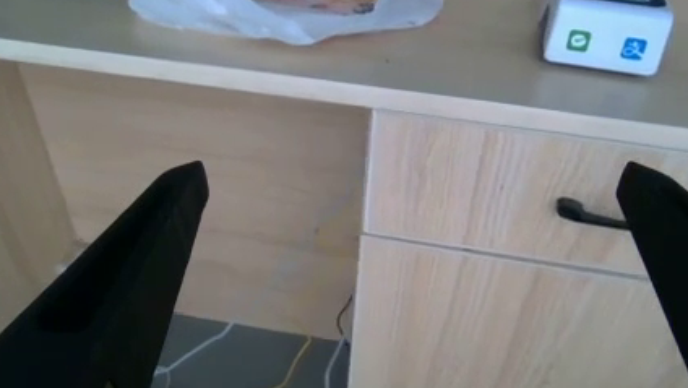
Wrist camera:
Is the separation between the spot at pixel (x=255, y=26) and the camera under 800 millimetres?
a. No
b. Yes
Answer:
b
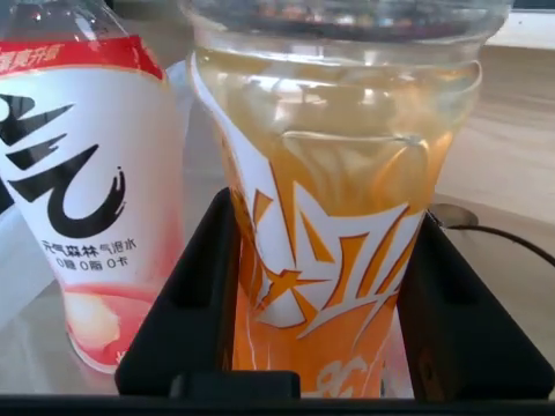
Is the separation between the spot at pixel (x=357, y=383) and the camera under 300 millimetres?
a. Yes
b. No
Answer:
a
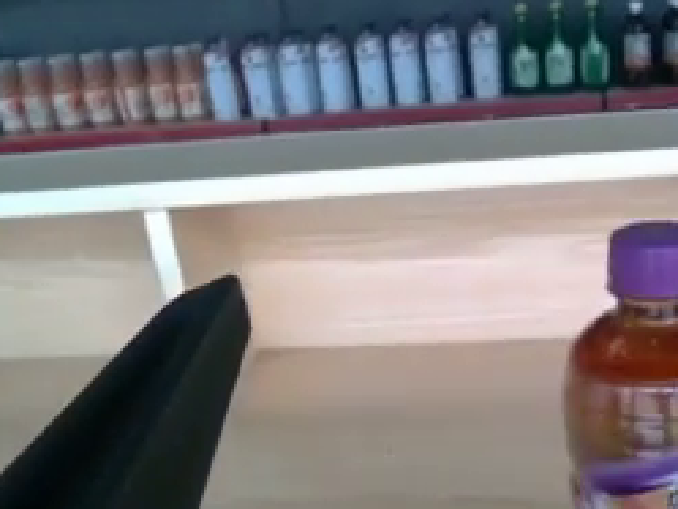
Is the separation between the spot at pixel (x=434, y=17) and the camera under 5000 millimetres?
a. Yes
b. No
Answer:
a
